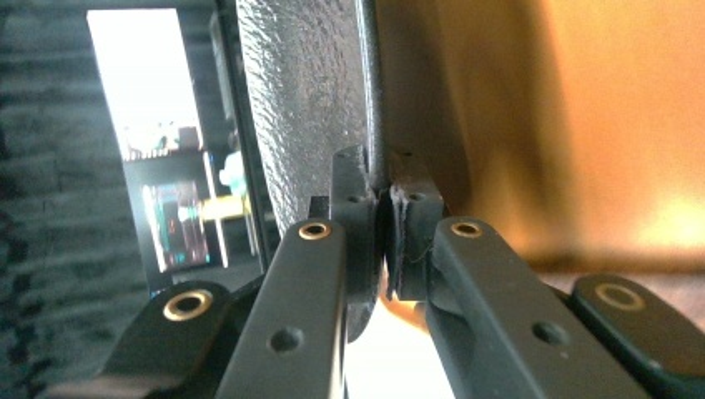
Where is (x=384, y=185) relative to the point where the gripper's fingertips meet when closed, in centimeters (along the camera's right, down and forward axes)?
(0.4, 0.1, -1.0)

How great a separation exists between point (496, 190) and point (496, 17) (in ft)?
0.181

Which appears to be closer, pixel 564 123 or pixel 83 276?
pixel 564 123

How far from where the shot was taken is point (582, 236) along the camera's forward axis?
0.096 metres

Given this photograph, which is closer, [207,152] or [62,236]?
[207,152]

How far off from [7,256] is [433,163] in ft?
8.077

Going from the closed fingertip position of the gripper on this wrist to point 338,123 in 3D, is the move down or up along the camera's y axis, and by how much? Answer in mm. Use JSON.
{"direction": "up", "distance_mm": 28}

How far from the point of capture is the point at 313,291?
6.1cm

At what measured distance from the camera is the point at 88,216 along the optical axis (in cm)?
190.6

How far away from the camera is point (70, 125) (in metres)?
1.882

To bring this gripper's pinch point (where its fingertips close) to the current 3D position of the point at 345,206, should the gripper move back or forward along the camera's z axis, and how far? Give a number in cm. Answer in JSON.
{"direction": "back", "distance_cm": 2.0}

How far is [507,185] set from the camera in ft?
0.391

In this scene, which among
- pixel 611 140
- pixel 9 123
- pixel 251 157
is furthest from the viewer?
pixel 9 123

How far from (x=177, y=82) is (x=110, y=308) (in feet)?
4.136

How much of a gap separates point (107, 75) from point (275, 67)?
1.876 metres

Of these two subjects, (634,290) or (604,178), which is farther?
(604,178)

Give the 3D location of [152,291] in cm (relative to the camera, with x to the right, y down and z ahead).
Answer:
(-91.5, 41.8, 163.6)

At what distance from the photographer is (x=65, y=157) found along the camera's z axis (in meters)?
1.878

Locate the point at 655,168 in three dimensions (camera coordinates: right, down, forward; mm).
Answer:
(65, -7, 77)

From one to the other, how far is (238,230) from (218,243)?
0.110 m

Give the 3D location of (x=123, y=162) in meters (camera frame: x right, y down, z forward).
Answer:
(-1.040, -0.172, 1.629)

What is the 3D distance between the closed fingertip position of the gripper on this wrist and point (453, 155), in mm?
53

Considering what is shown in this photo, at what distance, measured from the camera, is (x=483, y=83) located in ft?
0.397

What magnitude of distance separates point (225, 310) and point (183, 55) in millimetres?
1958

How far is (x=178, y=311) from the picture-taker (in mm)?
61

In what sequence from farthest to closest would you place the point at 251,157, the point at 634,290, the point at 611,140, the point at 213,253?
the point at 213,253 → the point at 251,157 → the point at 611,140 → the point at 634,290

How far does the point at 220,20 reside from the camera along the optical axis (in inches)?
59.50
